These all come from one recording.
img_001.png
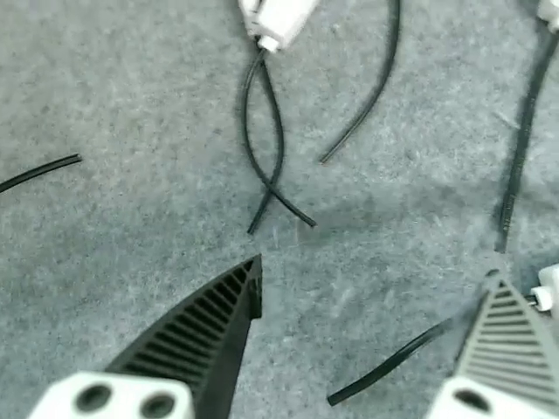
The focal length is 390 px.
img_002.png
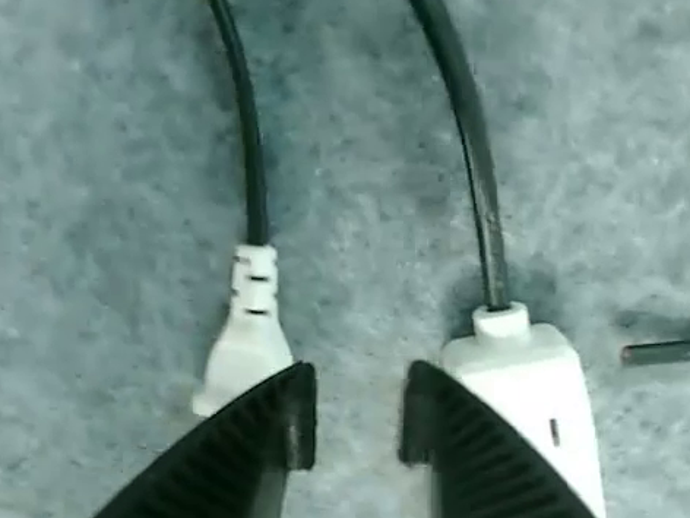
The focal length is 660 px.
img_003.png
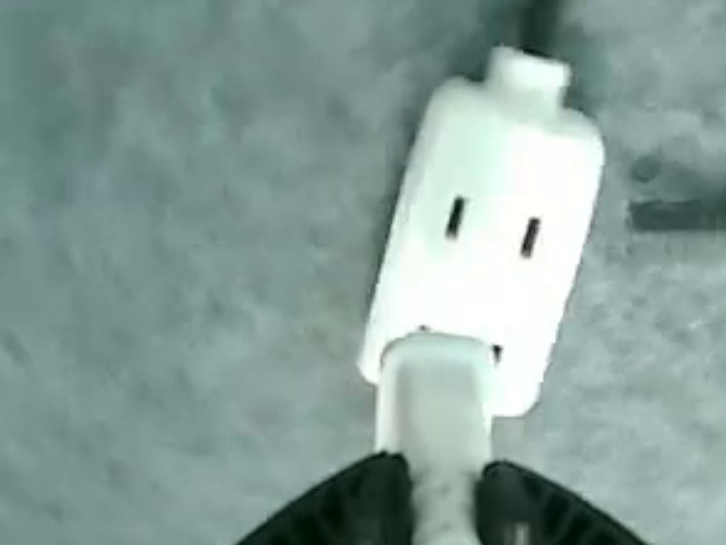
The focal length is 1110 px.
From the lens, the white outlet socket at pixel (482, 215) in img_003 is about 17.0 cm away.
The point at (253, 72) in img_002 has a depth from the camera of 13.7 cm.
